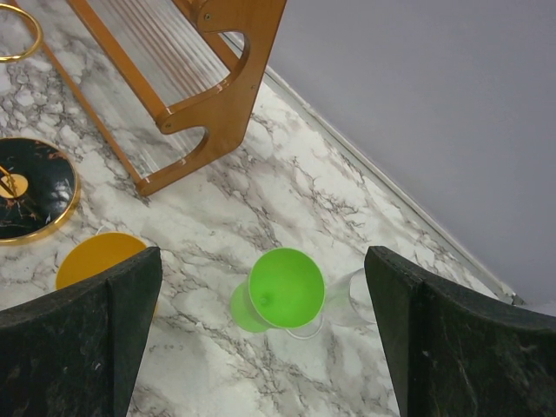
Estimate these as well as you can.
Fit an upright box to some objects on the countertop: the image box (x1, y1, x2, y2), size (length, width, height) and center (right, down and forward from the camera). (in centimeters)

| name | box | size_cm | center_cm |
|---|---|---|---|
| green cup | [230, 248, 326, 333] | [8.3, 8.1, 16.5] | [-1.1, 11.2, 42.6] |

